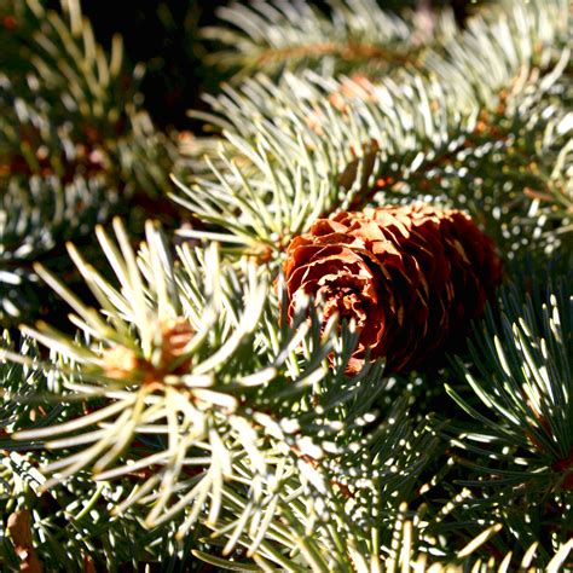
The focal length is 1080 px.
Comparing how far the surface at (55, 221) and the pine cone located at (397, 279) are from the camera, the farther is the surface at (55, 221).
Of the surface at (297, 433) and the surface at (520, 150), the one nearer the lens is the surface at (297, 433).
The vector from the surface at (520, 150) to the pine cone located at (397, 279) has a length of 9.5 cm.
